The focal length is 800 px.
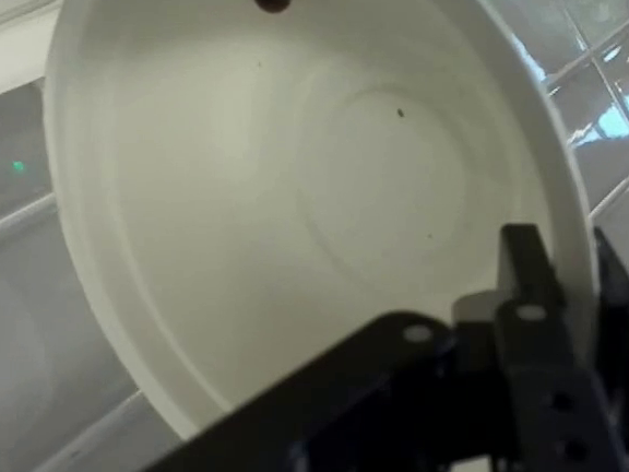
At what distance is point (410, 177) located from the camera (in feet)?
0.65

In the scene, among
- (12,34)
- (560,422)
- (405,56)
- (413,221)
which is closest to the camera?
(560,422)

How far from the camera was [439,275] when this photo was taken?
0.661 feet

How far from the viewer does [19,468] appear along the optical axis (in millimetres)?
390

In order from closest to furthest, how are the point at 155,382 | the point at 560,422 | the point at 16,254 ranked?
1. the point at 560,422
2. the point at 155,382
3. the point at 16,254

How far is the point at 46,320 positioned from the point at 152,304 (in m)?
0.19

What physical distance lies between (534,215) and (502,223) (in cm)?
2.4

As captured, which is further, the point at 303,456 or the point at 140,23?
the point at 140,23

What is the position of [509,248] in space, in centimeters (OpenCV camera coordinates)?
(3.8, 0.2, 15.3)

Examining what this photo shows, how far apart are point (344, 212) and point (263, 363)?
0.05 m

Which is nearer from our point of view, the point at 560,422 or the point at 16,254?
the point at 560,422

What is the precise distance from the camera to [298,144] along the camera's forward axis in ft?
0.70

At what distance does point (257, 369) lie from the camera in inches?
9.12

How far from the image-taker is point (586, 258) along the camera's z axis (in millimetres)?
137

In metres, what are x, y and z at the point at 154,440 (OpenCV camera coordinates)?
(-0.079, 0.102, 0.421)

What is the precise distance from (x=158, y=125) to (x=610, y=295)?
12.8 cm

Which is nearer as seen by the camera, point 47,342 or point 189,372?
point 189,372

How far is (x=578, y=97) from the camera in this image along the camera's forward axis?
660 millimetres

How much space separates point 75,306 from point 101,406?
0.165ft

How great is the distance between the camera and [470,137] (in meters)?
0.18

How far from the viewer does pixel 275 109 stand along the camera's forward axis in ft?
0.69

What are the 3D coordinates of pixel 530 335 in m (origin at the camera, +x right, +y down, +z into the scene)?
(0.033, 0.015, 0.119)

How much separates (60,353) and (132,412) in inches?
1.82
